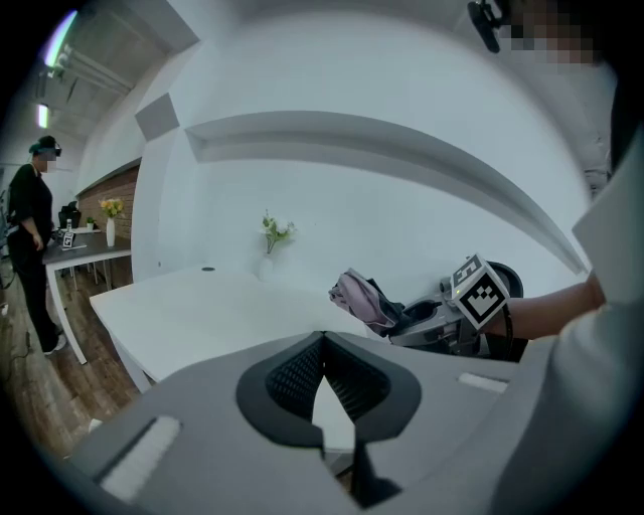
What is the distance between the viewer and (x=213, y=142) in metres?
0.637

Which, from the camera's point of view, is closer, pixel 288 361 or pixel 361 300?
pixel 288 361

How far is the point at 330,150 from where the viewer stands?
0.608 meters

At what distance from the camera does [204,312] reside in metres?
0.334

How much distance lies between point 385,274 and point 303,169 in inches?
24.10

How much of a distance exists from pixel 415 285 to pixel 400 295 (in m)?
0.086

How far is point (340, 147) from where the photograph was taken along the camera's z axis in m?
0.602

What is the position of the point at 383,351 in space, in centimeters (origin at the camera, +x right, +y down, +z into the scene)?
(3.5, 5.4, 7.5)

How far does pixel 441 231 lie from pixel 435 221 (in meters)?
0.060

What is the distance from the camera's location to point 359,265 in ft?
2.217

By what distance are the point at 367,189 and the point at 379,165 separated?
132 mm

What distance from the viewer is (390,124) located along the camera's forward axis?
17.32 inches

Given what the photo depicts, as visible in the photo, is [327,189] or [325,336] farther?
[327,189]

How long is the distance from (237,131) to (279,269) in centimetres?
74.6

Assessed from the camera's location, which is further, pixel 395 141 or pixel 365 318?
pixel 395 141

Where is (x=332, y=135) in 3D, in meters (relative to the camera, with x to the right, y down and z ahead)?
(0.048, -0.561, 0.591)

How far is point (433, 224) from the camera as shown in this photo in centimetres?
62.1

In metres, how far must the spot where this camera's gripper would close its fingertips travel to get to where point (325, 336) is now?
0.014

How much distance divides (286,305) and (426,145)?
858 millimetres

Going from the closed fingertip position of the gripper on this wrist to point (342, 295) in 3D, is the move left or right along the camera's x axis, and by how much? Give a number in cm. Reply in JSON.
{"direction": "right", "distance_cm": 2.6}

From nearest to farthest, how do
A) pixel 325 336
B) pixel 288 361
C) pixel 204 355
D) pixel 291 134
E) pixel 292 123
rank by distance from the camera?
1. pixel 288 361
2. pixel 325 336
3. pixel 204 355
4. pixel 292 123
5. pixel 291 134

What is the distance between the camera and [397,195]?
0.617 meters

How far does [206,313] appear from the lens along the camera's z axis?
13.13 inches

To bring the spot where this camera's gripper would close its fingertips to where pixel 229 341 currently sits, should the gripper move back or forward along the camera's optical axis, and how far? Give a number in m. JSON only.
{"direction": "forward", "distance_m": 0.158}

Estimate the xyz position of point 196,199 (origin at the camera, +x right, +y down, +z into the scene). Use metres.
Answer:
(-0.711, -0.324, 0.688)

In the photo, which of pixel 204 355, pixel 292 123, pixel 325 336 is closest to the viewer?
pixel 325 336

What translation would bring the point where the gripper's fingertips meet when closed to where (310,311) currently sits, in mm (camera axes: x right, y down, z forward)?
(-46, 123, 361)
